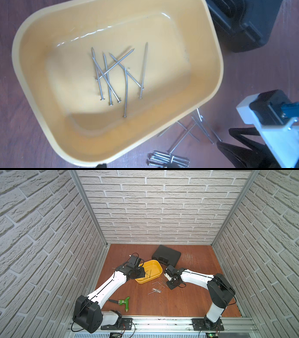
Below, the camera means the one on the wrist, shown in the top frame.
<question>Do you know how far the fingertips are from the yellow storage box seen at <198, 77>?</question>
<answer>192mm</answer>
